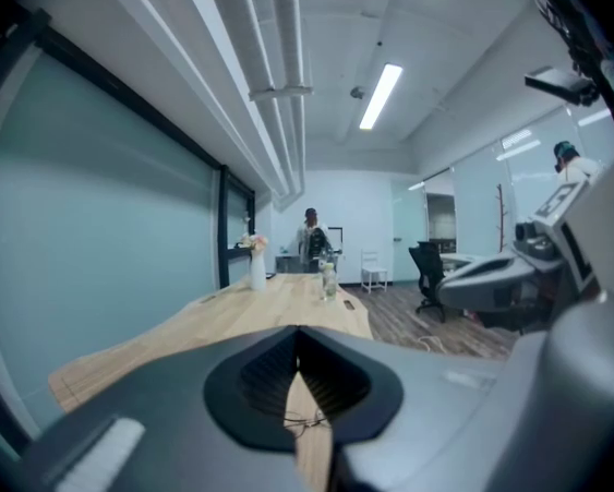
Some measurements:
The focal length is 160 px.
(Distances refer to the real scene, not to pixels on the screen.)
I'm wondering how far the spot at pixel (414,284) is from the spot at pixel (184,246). approximately 4.20 m
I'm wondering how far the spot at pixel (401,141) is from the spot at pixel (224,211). approximately 4.37 m
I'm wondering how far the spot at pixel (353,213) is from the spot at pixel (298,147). approximately 2.13 m
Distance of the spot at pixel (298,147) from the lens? approximately 1.63 m
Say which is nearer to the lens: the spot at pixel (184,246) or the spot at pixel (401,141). the spot at pixel (184,246)
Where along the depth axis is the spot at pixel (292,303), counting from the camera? approximately 0.73 m
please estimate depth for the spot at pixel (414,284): approximately 3.39 m
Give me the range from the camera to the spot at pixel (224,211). approximately 1.43 m
